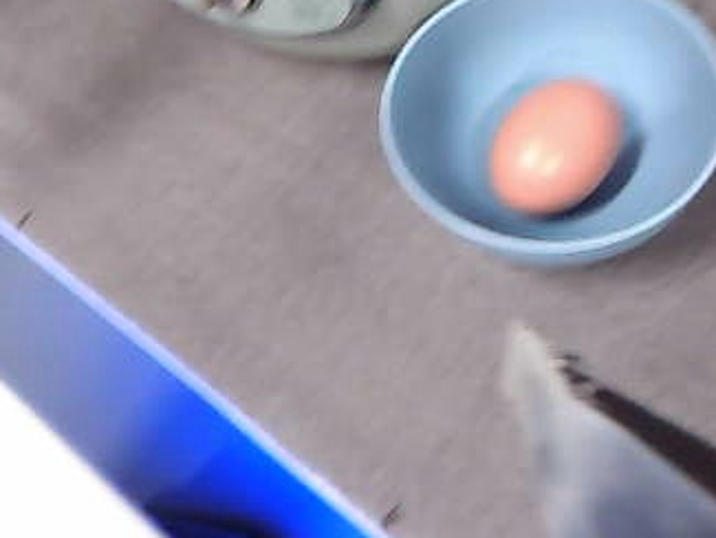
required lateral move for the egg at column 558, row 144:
Right.
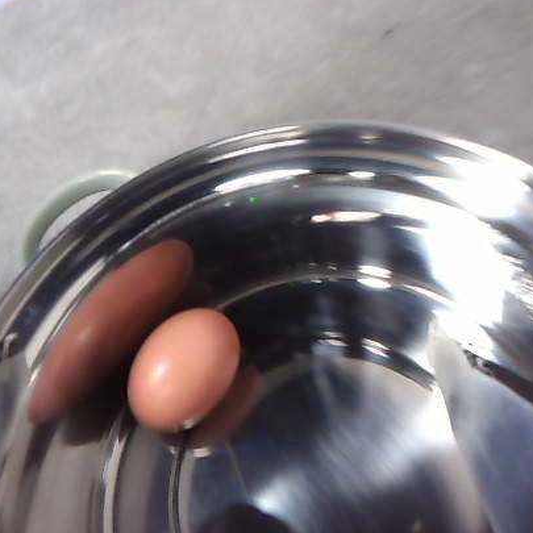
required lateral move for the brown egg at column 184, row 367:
Left.
